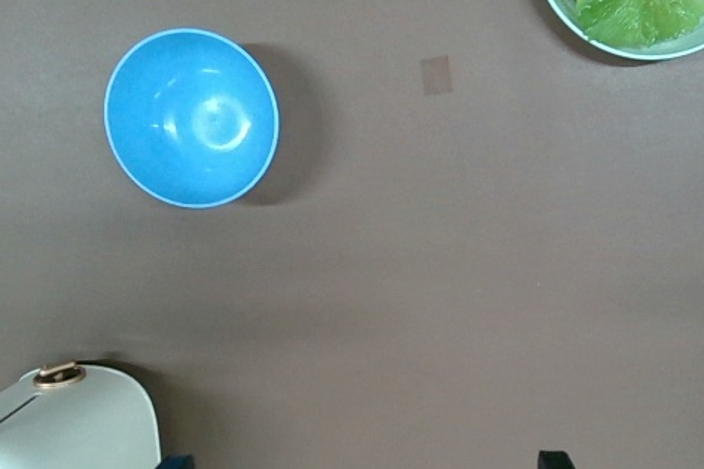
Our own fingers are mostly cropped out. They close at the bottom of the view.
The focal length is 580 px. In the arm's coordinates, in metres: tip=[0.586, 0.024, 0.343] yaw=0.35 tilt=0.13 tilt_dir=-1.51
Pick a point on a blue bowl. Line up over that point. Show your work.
Blue bowl: pixel (191, 112)
Spot straight below the gripper: (408, 233)
Error right in the picture ≈ -0.178 m
Error up in the picture ≈ 0.108 m
Picture right, in the arm's axes = (cos(yaw), sin(yaw)) = (cos(0.35), sin(0.35)) = (0.939, 0.343)
Picture up, in the arm's axes = (-sin(yaw), cos(yaw)) = (-0.343, 0.939)
Move = error right × picture right + error up × picture up = -0.178 × (0.939, 0.343) + 0.108 × (-0.343, 0.939) = (-0.204, 0.040) m
Goal = tip + move = (0.586, 0.024) + (-0.204, 0.040) = (0.382, 0.064) m
Length of the move = √((-0.204)² + 0.040²) = 0.208 m
Lined up already (within 0.02 m)? 0.208 ≥ 0.02, so no
